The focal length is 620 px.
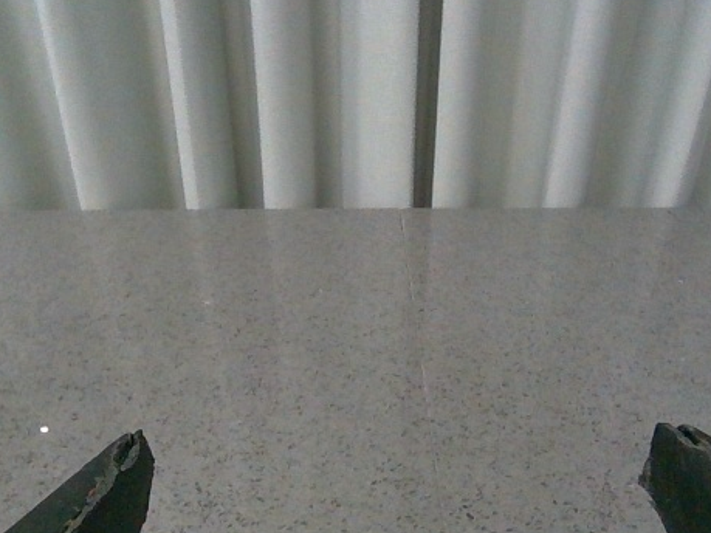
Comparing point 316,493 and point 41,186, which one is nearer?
point 316,493

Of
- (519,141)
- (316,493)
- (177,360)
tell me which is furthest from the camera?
(519,141)

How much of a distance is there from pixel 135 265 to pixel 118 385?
17.8 cm

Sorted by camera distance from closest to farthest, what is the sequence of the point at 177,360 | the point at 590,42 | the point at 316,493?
the point at 316,493 → the point at 177,360 → the point at 590,42

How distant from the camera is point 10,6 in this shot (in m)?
0.61

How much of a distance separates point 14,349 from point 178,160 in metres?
0.33

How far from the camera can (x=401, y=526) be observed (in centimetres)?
28.4

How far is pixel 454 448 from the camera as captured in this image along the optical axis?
33.3 cm

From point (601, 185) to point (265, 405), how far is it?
497mm

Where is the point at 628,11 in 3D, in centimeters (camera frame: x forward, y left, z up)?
(61.1, -25.9, 24.2)

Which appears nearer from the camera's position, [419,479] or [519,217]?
[419,479]

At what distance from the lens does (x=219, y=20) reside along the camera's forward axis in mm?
617

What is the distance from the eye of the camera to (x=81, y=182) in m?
0.65

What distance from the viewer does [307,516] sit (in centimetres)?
28.8

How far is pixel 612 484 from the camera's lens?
1.019 feet

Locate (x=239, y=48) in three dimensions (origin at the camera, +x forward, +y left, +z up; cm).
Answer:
(63.0, 11.7, 21.8)

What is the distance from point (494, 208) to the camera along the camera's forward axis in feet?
2.19

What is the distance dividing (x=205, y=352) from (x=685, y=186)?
544mm

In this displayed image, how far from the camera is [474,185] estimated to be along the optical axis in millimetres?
686

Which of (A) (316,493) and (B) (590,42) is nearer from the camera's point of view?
(A) (316,493)

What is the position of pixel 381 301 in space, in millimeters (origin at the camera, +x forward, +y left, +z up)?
(481, -20, -28)

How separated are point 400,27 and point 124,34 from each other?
27.5 cm

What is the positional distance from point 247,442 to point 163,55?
1.496ft
